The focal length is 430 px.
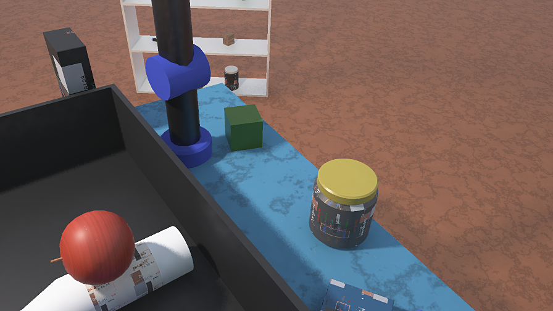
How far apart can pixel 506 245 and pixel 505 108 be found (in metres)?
1.049

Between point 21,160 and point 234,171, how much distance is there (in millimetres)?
316

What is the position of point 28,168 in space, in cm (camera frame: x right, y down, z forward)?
(-37.5, 2.0, 65.7)

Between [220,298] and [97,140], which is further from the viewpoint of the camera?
[97,140]

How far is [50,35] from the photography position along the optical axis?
66.4 cm

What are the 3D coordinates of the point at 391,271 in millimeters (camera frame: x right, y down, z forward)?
(150, 151, 566)

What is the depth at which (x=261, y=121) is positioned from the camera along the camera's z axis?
0.726 m

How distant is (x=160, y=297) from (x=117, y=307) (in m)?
0.053

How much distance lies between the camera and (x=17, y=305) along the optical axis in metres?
0.502

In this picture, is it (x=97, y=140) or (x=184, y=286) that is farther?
(x=97, y=140)

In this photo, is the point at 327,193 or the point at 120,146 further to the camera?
the point at 120,146

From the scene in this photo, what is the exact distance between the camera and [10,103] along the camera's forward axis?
2196mm

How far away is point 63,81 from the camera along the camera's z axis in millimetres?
672

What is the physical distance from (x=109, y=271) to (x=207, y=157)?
314mm

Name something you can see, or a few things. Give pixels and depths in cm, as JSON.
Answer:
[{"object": "cube", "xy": [243, 127], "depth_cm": 72.3}, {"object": "jar", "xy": [343, 203], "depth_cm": 53.8}]

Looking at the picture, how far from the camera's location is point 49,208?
623 millimetres

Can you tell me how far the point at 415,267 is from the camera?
57.2cm

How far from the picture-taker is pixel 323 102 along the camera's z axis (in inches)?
91.95
